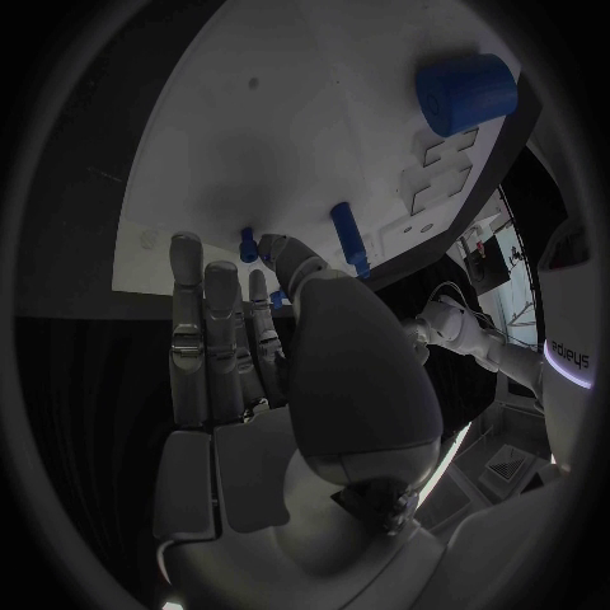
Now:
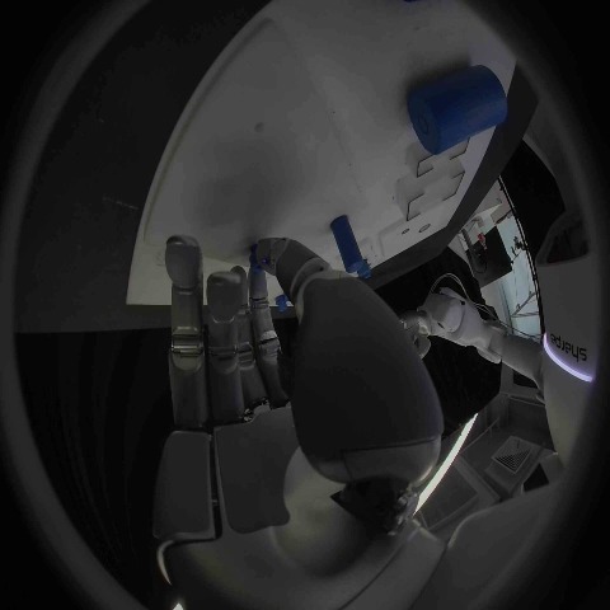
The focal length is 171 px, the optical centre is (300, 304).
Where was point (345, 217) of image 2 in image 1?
[346, 205]
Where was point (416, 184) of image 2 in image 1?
[422, 175]
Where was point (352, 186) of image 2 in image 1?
[355, 168]
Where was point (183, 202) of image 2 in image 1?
[167, 171]
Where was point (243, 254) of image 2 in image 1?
[236, 238]
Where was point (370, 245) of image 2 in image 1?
[371, 242]
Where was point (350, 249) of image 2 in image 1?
[351, 238]
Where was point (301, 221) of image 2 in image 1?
[299, 205]
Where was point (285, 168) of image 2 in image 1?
[282, 137]
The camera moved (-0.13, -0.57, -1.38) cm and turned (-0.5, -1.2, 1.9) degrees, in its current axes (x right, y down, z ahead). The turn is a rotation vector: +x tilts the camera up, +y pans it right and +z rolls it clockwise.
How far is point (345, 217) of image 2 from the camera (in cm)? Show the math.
In image 1: (346, 205)
Lens distortion: too large to triangulate
Depth by eye ≈ 13.4 cm
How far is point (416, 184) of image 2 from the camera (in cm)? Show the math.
In image 1: (422, 175)
Lens distortion: too large to triangulate
Depth by eye ≈ 11.9 cm
